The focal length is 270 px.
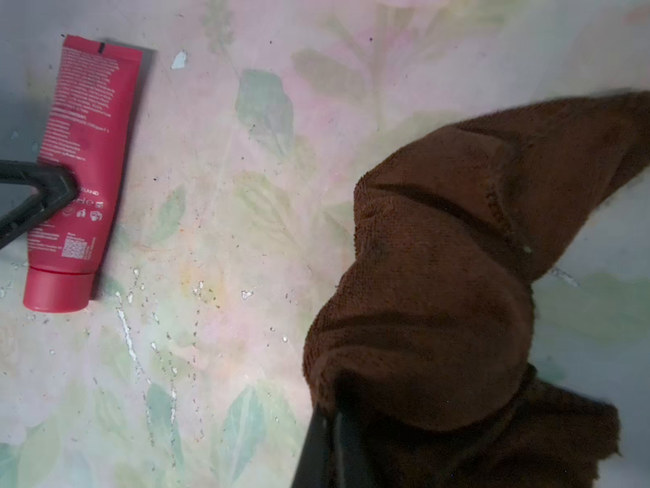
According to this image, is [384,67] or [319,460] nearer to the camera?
[319,460]

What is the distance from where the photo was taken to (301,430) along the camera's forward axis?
142 millimetres

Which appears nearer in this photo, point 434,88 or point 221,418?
point 434,88

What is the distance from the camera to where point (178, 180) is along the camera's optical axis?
16.7 cm

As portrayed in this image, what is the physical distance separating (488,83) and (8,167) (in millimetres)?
232

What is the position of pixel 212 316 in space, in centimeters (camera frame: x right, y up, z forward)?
(-6.6, -4.0, 15.8)

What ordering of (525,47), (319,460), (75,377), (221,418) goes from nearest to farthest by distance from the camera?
(319,460), (525,47), (221,418), (75,377)

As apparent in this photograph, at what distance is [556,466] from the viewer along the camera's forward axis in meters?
0.106

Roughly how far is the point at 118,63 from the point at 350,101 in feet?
0.463

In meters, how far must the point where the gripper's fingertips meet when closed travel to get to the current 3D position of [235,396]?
0.082

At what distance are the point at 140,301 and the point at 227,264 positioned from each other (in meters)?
0.066

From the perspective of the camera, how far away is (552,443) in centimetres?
10.7

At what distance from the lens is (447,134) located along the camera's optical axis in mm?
121

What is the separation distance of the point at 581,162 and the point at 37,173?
0.248 meters

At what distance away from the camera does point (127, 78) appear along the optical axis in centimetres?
16.5

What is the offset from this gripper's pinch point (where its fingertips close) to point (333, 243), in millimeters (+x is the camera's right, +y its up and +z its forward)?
(4, 53, 49)

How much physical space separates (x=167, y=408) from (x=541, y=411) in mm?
194

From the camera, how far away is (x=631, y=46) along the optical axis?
11.6 centimetres

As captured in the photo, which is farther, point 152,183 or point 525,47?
point 152,183

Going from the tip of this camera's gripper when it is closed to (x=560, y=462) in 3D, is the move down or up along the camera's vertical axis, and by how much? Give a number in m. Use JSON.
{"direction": "down", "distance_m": 0.028}

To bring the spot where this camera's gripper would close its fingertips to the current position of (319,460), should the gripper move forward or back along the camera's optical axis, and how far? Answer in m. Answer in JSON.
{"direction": "back", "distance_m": 0.029}

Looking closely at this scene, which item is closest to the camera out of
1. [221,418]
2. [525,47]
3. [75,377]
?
[525,47]

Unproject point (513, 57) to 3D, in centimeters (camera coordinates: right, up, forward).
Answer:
(8.5, 7.8, 12.6)

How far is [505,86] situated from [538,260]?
0.075 m

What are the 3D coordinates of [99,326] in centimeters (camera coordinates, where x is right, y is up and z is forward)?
(-14.9, -5.1, 17.8)

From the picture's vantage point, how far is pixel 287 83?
6.02 inches

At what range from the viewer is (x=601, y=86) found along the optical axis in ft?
0.386
